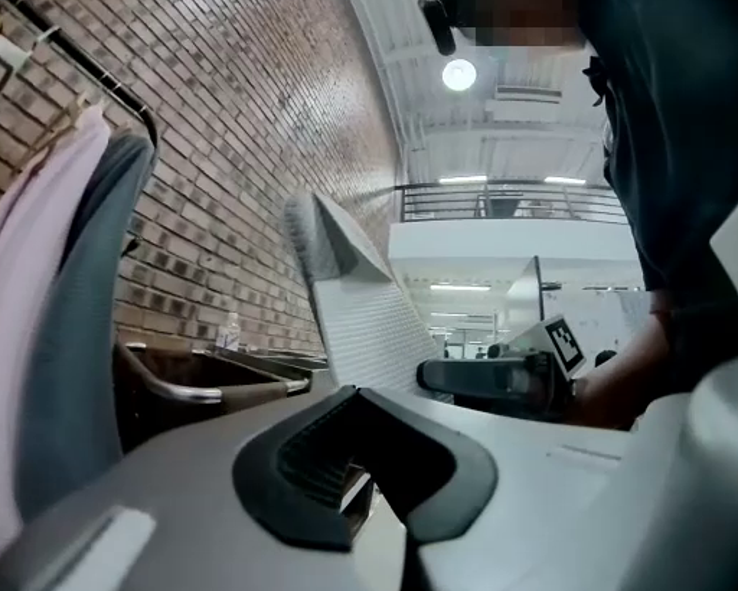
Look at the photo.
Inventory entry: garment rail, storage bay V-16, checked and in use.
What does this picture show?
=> A wide-angle view past a black gripper shows hanging clothes beside a brick wall on the left and a person in dark clothing on the right.
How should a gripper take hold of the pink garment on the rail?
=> Gently, by a fold, without tugging.
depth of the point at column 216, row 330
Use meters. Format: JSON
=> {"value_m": 0.68}
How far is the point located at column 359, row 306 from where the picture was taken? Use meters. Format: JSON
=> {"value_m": 0.19}
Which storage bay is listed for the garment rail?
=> The garment rail is listed in storage bay V-16.
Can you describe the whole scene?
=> The view looks over a gray surface with black gripper jaws, toward a bright indoor space with a high white ceiling and a railed upper level. Pink and dark gray-green garments hang from a rail by a brick wall on the left. On the right, a person in dark clothing has an arm near a dark device that carries a black-and-white square marker.
